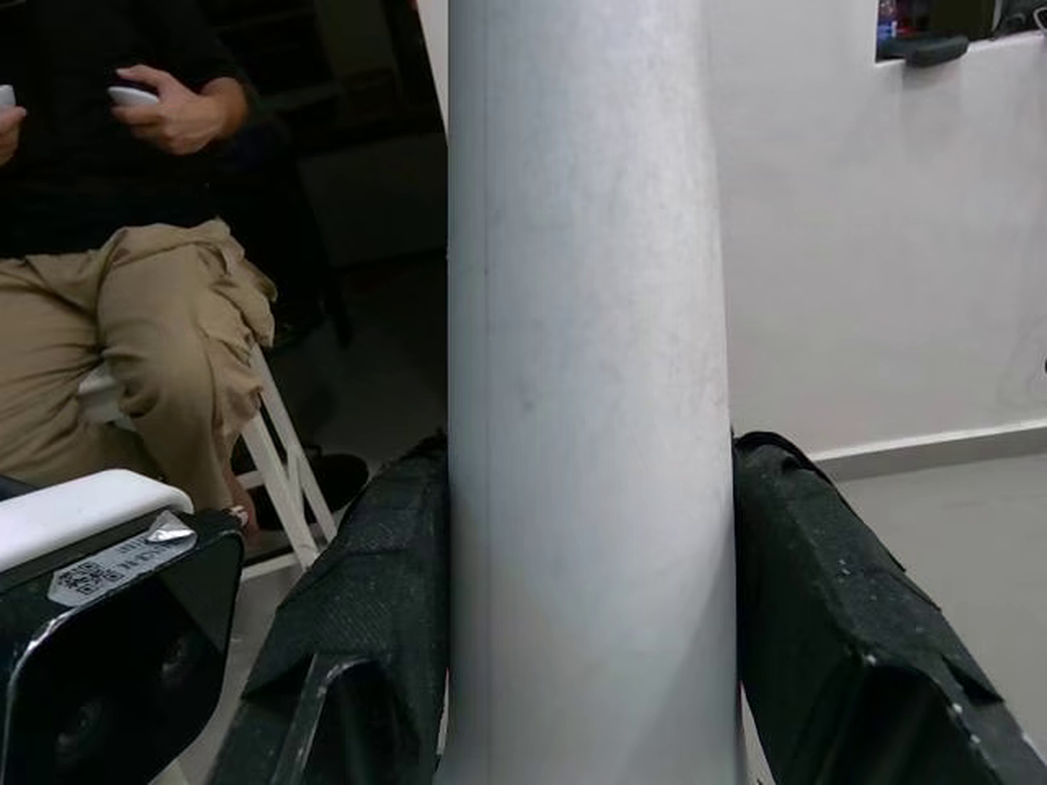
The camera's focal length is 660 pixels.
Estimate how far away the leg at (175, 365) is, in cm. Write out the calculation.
Actual size ≈ 18.3 cm
Edge pixels: (112, 365), (249, 365)
Size in pixels = 249 - 112 = 137 px
Depth = focal length × actual size / size in pixels = 660 × 18.3 / 137 = 88.2 cm
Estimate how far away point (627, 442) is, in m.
0.07
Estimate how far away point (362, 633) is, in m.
0.06
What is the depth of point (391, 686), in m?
0.06
